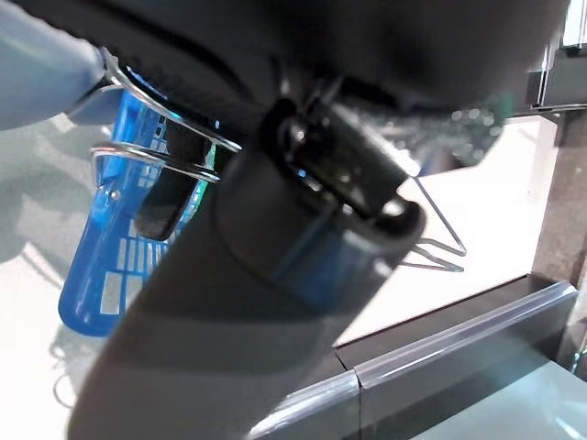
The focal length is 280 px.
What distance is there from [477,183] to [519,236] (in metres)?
0.327

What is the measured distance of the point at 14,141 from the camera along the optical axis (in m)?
0.411

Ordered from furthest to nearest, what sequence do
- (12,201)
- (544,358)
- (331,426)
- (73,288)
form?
(544,358)
(331,426)
(12,201)
(73,288)

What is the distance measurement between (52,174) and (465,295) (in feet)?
3.689

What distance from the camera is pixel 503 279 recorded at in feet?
3.239

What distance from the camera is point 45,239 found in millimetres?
465

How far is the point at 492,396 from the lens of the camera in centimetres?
90.3

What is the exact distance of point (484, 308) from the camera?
0.871m

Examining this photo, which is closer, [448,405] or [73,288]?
[73,288]

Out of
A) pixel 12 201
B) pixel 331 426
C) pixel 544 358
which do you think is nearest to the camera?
pixel 12 201

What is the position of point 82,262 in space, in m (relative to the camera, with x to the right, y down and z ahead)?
(-0.159, 0.020, 0.208)

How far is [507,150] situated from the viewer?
79.3cm

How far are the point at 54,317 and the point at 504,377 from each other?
48.51 inches

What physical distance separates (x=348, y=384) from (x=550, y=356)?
2.808ft

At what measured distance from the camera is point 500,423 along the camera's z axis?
2.697 feet

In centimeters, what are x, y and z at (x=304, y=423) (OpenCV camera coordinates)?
(2.4, 42.1, 62.1)

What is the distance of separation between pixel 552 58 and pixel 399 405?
2.829 ft

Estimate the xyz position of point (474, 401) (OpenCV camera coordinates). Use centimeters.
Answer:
(57.3, 52.5, 87.6)

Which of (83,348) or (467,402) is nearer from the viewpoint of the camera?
(83,348)

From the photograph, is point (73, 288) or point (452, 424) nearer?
point (73, 288)

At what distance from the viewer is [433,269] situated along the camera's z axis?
0.835m

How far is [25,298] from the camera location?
48.1 centimetres

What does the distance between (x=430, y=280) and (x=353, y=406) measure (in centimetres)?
42.8
